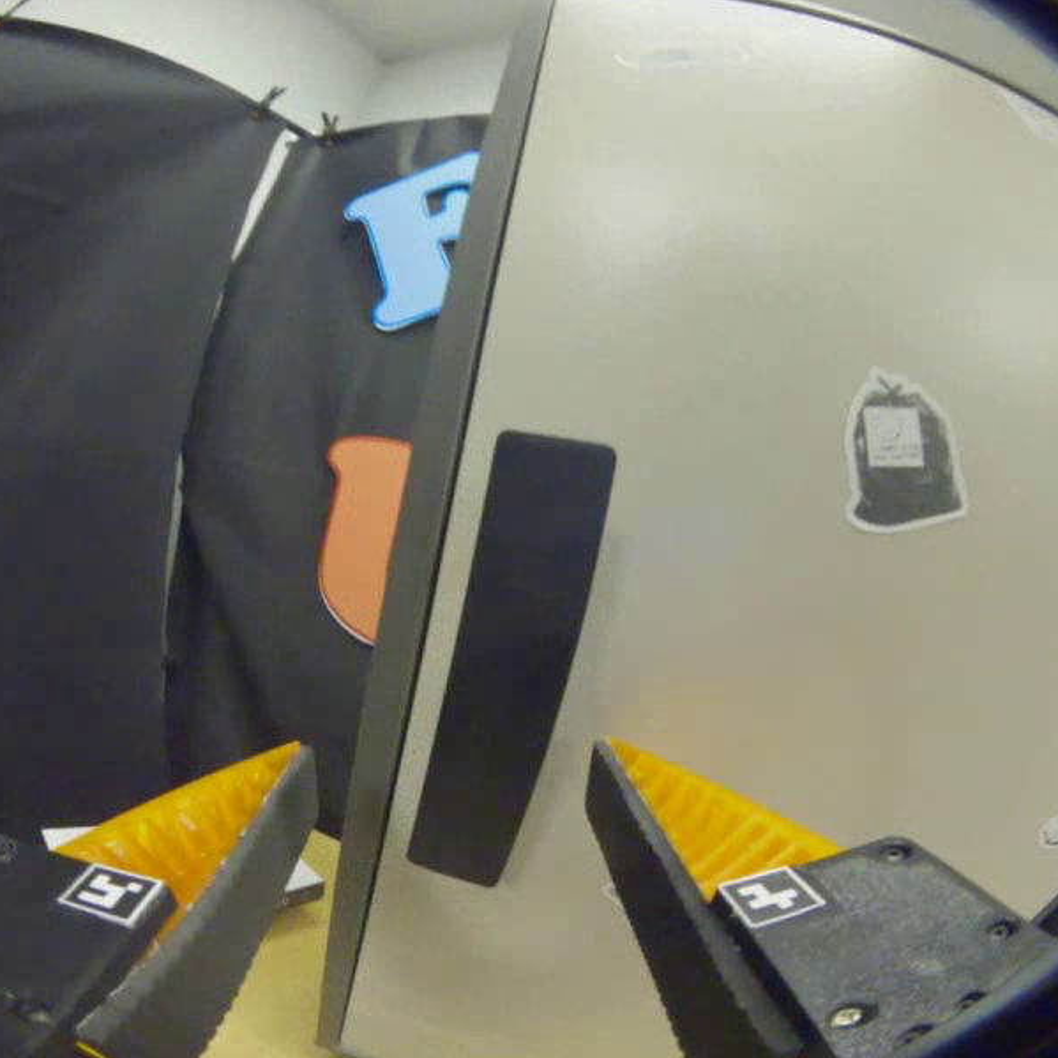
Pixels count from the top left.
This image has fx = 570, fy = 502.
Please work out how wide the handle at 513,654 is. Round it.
The handle at 513,654 is approximately 3 cm in width.

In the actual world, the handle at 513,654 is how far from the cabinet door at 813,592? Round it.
The distance of the handle at 513,654 from the cabinet door at 813,592 is about 8 cm.

